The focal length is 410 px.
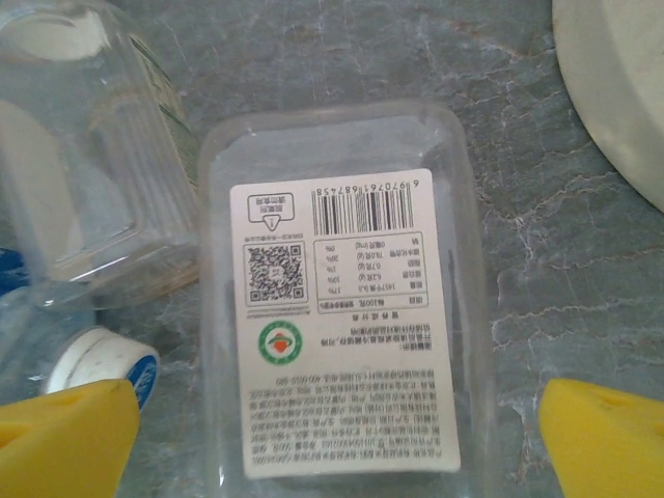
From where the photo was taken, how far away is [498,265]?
0.164 m

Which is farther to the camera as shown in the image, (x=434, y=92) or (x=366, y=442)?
(x=434, y=92)

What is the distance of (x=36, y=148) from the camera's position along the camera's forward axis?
131mm

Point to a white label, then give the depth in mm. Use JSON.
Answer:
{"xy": [348, 301], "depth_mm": 118}

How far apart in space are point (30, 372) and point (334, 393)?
97mm

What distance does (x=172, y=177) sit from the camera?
131mm

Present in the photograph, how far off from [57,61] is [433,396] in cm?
16.3

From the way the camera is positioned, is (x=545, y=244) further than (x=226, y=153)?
Yes

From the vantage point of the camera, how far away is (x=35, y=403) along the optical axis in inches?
3.01

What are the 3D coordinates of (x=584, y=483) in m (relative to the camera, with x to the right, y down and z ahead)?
(0.049, 0.047, 0.079)

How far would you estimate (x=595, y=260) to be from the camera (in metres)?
0.161

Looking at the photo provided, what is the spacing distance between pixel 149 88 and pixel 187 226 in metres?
0.056

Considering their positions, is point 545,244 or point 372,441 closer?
point 372,441

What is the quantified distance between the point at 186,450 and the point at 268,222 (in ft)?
0.363

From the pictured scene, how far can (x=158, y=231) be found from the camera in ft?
0.403

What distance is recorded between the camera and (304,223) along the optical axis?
0.394 feet

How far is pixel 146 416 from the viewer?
169mm

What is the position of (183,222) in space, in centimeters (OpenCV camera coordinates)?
(-4.8, -0.7, 12.6)
